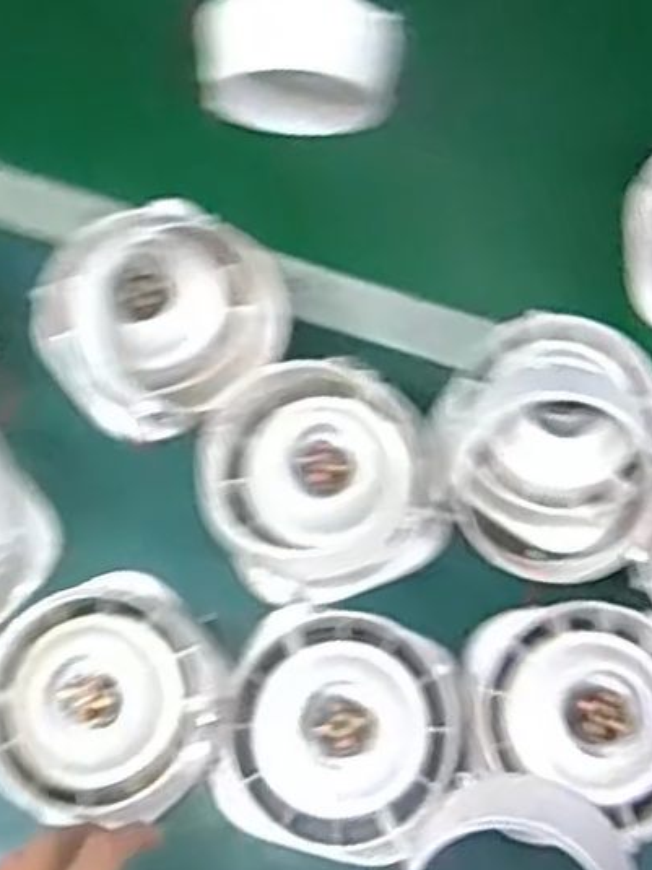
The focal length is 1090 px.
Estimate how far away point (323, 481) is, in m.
0.63
